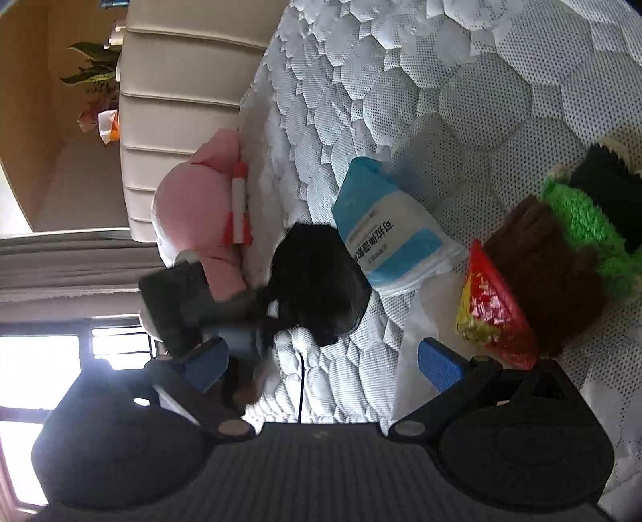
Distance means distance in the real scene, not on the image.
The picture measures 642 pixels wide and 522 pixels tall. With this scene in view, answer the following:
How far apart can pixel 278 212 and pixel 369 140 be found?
23.2cm

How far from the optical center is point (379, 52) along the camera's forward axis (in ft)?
0.77

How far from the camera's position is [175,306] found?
269 mm

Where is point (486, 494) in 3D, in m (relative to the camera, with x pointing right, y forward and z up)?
(0.028, 0.034, -0.038)

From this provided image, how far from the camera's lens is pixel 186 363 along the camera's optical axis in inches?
3.74

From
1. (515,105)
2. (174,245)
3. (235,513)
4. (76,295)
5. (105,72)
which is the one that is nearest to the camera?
(235,513)

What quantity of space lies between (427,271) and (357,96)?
0.661 ft

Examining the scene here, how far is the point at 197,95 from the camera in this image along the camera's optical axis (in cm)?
60.1

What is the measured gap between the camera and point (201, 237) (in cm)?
54.4

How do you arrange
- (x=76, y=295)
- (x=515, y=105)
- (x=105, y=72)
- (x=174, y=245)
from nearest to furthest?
(x=515, y=105) → (x=174, y=245) → (x=105, y=72) → (x=76, y=295)

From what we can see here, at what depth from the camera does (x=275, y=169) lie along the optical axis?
46.5cm

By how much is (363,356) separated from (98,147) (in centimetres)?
152.0

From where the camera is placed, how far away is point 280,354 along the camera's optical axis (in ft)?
1.60

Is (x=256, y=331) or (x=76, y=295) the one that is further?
(x=76, y=295)

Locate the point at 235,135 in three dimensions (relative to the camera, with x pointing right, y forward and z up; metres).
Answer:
(-0.211, 0.643, 0.330)

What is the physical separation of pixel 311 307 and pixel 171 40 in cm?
65.4

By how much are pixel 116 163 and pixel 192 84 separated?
0.84 metres

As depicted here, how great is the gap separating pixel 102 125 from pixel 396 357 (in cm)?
103.2

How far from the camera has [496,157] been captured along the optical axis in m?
0.16

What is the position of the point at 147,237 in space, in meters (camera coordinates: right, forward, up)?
(-0.744, 1.105, 0.148)

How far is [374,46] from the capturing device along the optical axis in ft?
0.79

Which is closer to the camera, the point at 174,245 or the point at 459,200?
the point at 459,200

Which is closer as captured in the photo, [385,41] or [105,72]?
[385,41]
